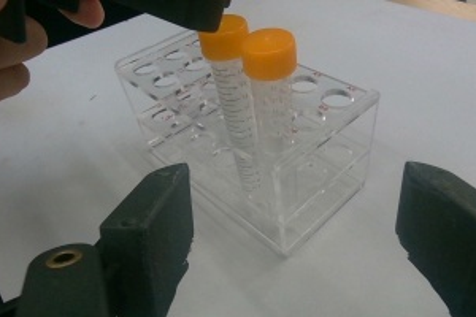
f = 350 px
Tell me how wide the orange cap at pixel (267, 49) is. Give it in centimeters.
1.9cm
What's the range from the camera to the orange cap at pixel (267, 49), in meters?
0.124m
